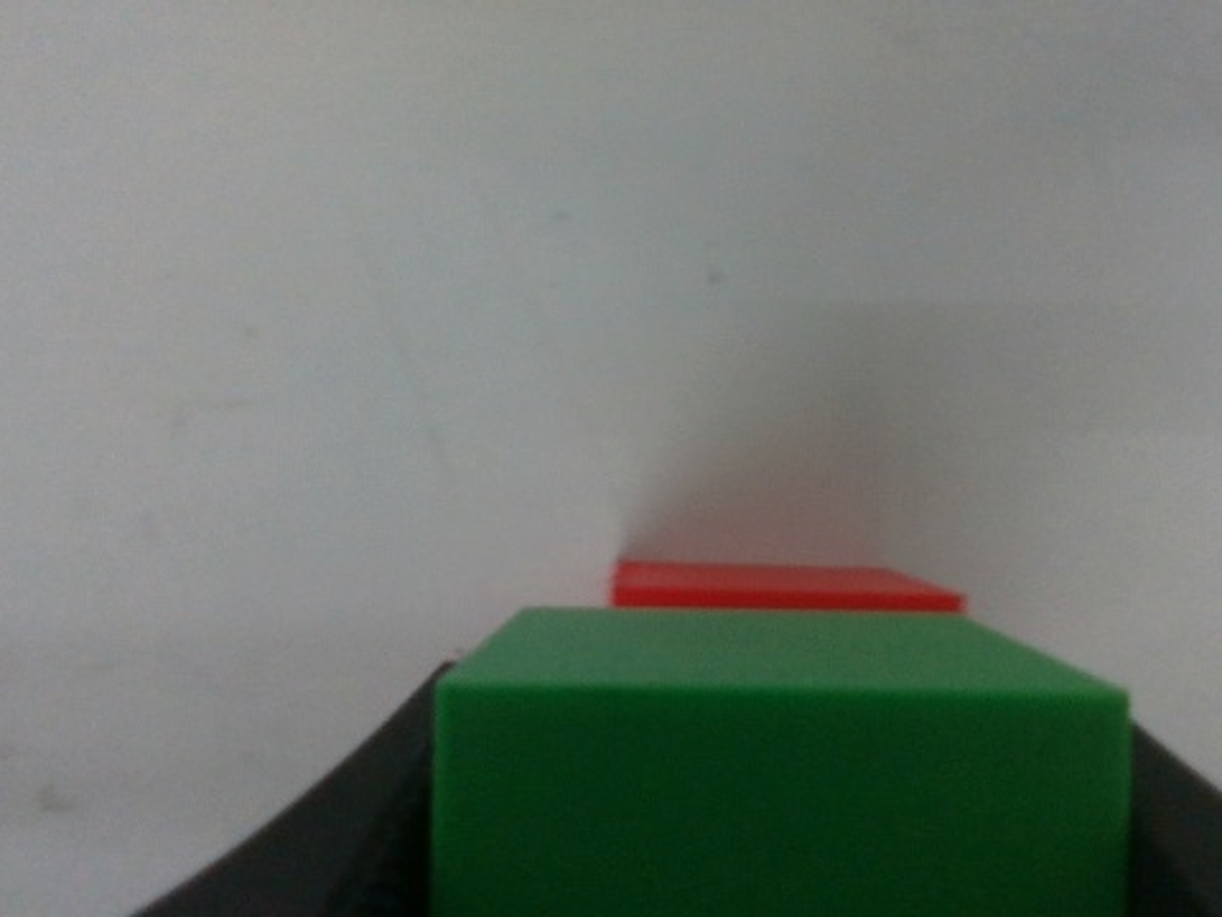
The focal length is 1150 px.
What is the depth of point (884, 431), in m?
0.21
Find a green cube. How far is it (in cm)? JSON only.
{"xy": [711, 762], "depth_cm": 8.5}
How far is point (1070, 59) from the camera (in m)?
0.21
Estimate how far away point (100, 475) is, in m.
0.20
